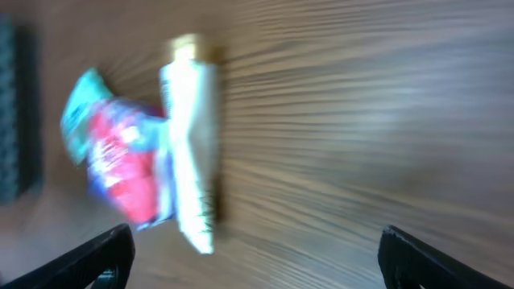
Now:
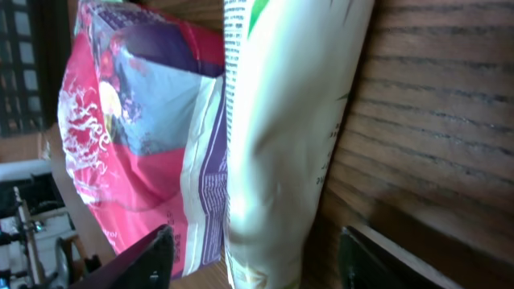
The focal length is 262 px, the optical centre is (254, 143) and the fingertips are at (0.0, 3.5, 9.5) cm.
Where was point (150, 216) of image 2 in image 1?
[148, 180]
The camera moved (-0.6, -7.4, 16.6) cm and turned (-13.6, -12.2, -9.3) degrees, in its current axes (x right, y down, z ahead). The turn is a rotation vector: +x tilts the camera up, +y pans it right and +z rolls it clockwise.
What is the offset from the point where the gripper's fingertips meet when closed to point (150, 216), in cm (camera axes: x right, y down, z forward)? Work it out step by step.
Match in image 1: (148, 180)
Lens distortion: small
Without the rotation = (148, 180) rotated by (13.6, 12.2, 9.3) degrees = (209, 105)
Disparity in y = 105 − 216 = -111 px
Pixels from centre = 105 − 143 = -38 px
Depth = (focal length × move down − pixels from centre × move ahead) ÷ disparity = (262 × (-7.4) − (-38) × 16.6) ÷ (-111) = (-1938.8 − (-630.8)) ÷ (-111) = -1308 ÷ (-111) = 11.8 cm
Right of the camera = (x − centre x) × depth ÷ focal length = (150 − 254) × 11.8 ÷ 262 = -4.7 cm
Down from the camera = (y − centre y) × depth ÷ focal length = (216 − 143) × 11.8 ÷ 262 = 3.3 cm
Offset = (right, down, depth) − fingertips = (-4.7, 3.3, 11.8) − (0.0, 3.5, 9.5) = (-4.7, -0.2, 2.3) cm
Between the fingers? no
